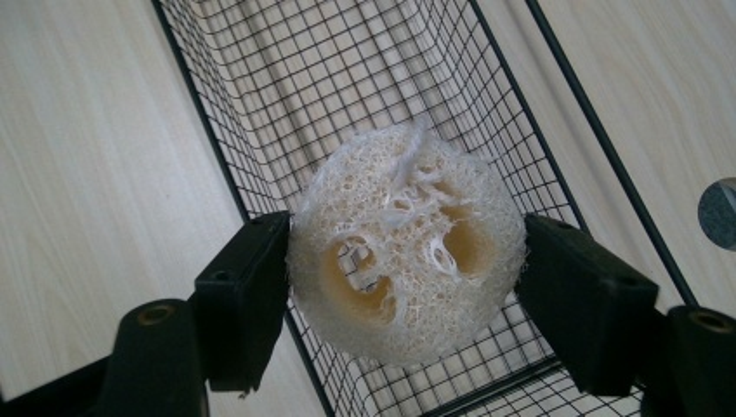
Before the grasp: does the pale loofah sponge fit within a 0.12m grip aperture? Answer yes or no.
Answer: yes
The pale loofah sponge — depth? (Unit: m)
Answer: The depth is 0.080m.
